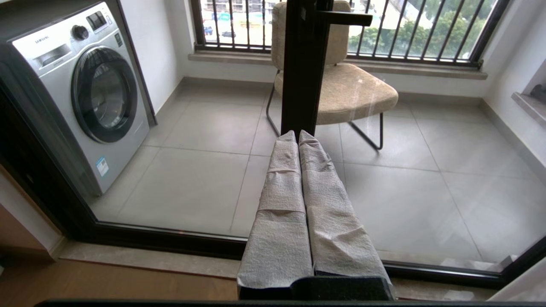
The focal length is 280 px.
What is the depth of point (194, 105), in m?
2.178
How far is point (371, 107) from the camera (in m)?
1.544
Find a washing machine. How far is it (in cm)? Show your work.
Location: (88, 120)
Edge pixels: (44, 24), (121, 170)
Span in the image = sqrt((121 - 44)**2 + (170 - 24)**2) = 165 px
True span ~ 78.7 cm
Depth = focal length * true span / span in the image = 280 * 78.7 / 165 = 133.6 cm
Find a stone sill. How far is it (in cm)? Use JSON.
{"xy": [219, 56], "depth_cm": 225.6}
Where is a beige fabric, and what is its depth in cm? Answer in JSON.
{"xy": [357, 96], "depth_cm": 158.5}
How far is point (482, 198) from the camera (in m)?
1.567
